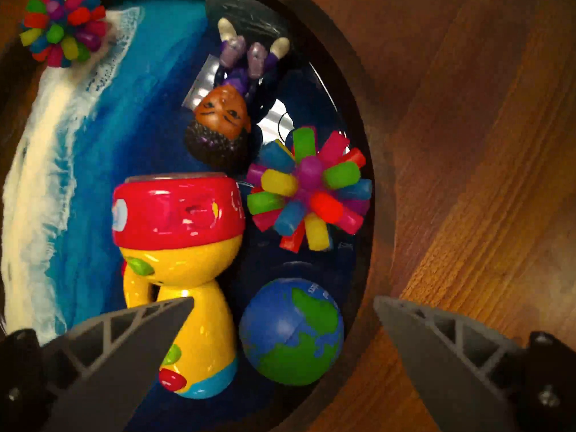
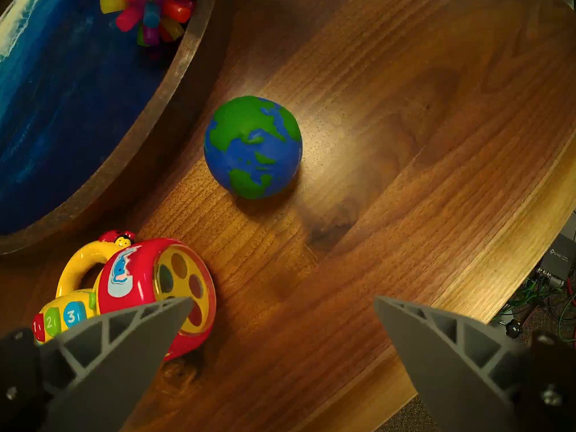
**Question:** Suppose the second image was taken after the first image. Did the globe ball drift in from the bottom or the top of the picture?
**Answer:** the bottom

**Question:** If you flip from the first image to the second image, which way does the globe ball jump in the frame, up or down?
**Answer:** up

